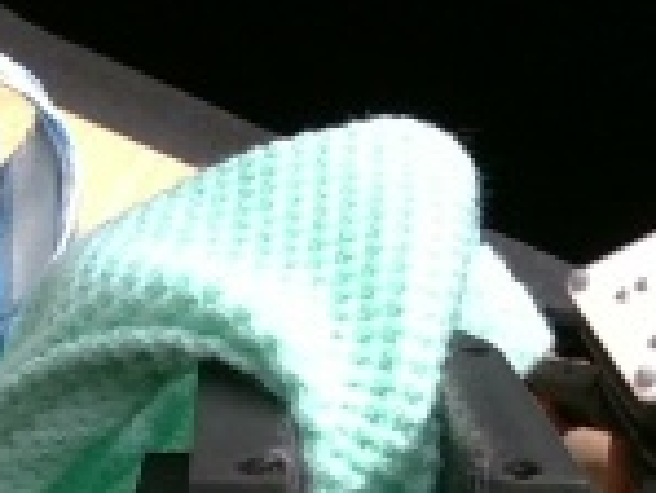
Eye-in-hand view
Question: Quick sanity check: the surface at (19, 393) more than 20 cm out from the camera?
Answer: No.

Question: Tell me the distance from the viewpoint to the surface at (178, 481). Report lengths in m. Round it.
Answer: I'd estimate 0.09 m.

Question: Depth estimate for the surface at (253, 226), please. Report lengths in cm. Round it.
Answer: Close to 10 cm.

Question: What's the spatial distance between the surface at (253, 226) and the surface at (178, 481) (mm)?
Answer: Best guess: 29 mm.

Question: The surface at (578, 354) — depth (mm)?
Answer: That's 373 mm.

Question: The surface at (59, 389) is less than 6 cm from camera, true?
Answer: No.

